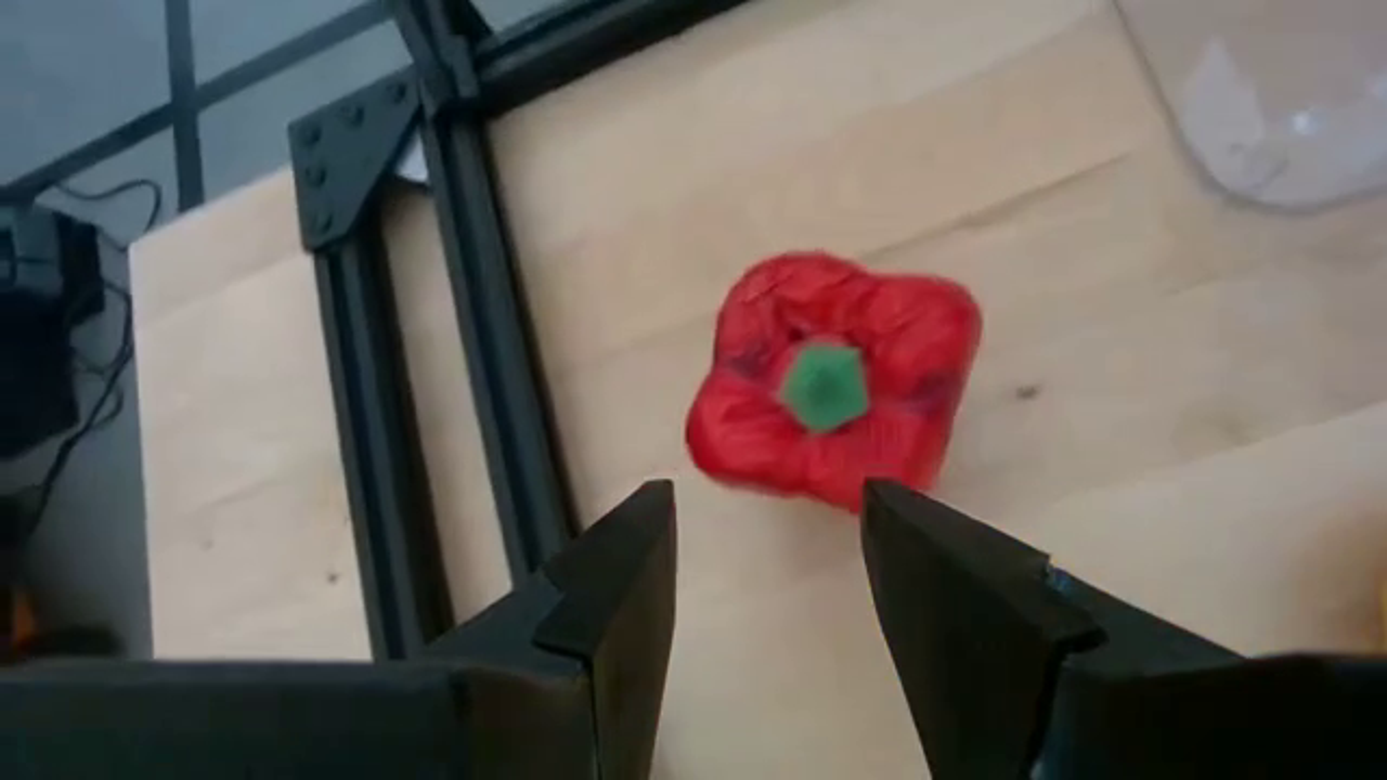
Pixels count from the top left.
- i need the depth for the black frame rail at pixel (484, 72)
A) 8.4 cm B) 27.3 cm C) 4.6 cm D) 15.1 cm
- B
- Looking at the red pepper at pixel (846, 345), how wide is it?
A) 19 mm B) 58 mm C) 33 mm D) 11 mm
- B
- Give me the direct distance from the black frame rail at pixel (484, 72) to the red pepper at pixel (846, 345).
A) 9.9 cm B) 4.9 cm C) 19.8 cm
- C
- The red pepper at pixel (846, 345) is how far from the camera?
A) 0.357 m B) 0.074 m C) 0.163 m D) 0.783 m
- C
